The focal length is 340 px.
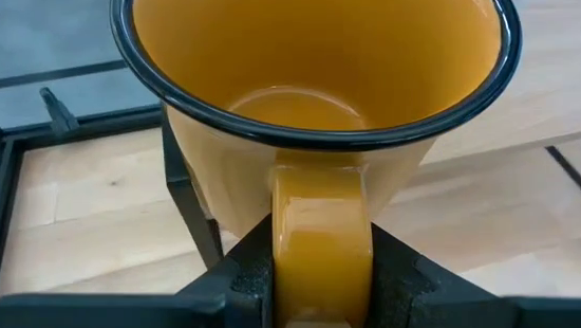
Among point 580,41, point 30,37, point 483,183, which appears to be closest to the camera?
point 580,41

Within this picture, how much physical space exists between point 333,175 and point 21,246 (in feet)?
1.133

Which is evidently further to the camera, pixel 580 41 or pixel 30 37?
pixel 30 37

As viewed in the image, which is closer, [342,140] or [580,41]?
[342,140]

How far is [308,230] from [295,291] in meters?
0.014

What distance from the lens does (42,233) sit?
310 millimetres

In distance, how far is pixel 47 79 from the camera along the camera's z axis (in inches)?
59.42

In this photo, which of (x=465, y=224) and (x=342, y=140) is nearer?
(x=342, y=140)

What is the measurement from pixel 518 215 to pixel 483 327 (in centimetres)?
37.7

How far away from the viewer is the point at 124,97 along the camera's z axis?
4.804ft

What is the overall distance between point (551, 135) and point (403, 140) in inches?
7.97

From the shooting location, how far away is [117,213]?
0.327 metres

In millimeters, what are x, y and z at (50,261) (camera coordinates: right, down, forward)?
(-215, 87, 296)

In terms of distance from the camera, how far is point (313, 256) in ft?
0.241

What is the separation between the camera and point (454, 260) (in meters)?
0.323

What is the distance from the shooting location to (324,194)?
0.263 feet

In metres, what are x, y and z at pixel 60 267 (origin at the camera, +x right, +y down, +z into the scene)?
(-0.204, 0.091, 0.293)

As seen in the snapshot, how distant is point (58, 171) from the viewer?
350mm

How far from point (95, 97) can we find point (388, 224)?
1.507m

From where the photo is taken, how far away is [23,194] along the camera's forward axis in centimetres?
33.2

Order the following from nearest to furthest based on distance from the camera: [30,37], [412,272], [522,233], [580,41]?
[412,272] → [580,41] → [522,233] → [30,37]

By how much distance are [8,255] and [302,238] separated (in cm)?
34.5

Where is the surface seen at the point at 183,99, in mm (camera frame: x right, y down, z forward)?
(-24, -14, 76)
